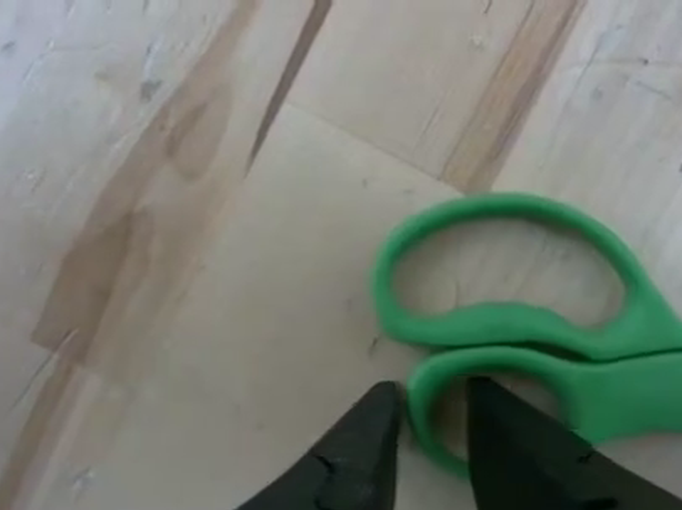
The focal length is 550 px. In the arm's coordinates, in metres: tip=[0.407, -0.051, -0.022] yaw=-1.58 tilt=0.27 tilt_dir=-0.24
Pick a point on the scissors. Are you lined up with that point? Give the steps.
Scissors: pixel (635, 376)
Going straight down, the gripper lands at: (431, 402)
Error right in the picture ≈ 0.038 m
Error up in the picture ≈ 0.006 m
Picture right, in the arm's axes = (cos(yaw), sin(yaw)) = (cos(-1.58), sin(-1.58)) = (-0.009, -1.000)
Picture up, in the arm's axes = (-sin(yaw), cos(yaw)) = (1.000, -0.009)
Move = error right × picture right + error up × picture up = 0.038 × (-0.009, -1.000) + 0.006 × (1.000, -0.009) = (0.006, -0.038) m
New position = tip + move = (0.407, -0.051) + (0.006, -0.038) = (0.413, -0.089) m
Distance to move = √(0.006² + (-0.038)²) = 0.038 m
Lined up (within 0.02 m)? 0.038 ≥ 0.02, so no
